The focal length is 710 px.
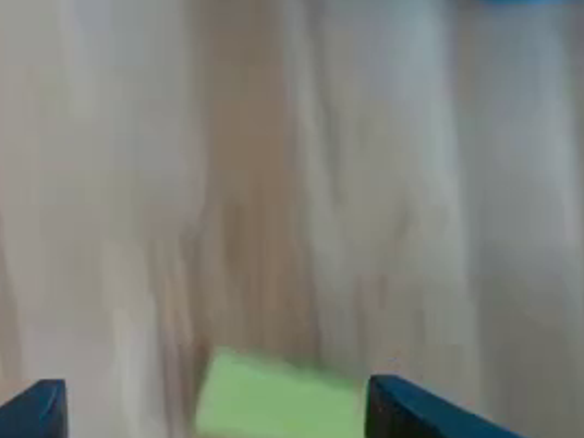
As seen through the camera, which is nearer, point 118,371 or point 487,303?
point 118,371

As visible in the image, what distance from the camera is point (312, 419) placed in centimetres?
25.2

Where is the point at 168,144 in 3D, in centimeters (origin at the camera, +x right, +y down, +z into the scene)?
(-4.6, -2.7, 26.0)

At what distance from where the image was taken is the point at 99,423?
0.26m

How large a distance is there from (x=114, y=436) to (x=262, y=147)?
0.12 metres

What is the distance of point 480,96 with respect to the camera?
28.3 cm

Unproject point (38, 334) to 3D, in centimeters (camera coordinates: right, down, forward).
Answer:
(-9.5, 4.3, 25.1)

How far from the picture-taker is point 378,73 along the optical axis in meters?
0.28

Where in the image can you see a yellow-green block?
(280, 408)

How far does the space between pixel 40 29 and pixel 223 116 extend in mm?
73

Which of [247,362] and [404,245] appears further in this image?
[404,245]

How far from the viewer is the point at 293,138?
0.884 ft

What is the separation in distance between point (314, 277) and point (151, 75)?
96 millimetres

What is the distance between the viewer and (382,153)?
27.6 cm

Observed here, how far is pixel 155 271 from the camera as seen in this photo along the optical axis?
26.0cm

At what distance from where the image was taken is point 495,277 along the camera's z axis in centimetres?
28.6

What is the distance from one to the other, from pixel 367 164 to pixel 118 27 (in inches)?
4.10

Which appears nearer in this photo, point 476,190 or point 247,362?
point 247,362
